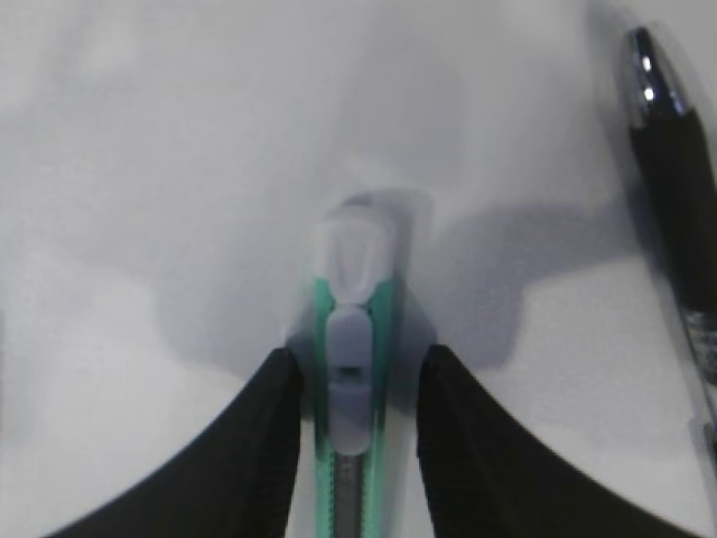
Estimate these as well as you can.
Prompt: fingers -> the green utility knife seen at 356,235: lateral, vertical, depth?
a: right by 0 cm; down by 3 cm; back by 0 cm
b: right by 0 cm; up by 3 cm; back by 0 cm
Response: b

